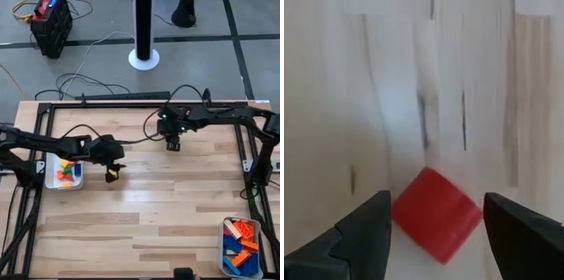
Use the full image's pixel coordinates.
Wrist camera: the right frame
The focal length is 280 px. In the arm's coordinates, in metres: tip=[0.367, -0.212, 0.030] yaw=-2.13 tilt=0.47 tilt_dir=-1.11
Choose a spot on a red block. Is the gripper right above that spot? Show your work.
Red block: at (435, 213)
Going straight down, the gripper lands at: (430, 198)
Offset right in the image ≈ 0.001 m
Offset up in the image ≈ -0.006 m
Image right, in the arm's axes = (cos(yaw), sin(yaw)) = (cos(-2.13), sin(-2.13)) = (-0.531, -0.848)
Image up, in the arm's axes = (-sin(yaw), cos(yaw)) = (0.848, -0.531)
Move = offset right · image right + offset up · image up = 0.001 · (-0.531, -0.848) + (-0.006) · (0.848, -0.531) = (-0.006, 0.002) m
New position = tip + move = (0.367, -0.212) + (-0.006, 0.002) = (0.361, -0.210) m
Distance to move = √((-0.006)² + 0.002²) = 0.006 m
Lined up (within 0.02 m)? 0.006 < 0.02, so yes
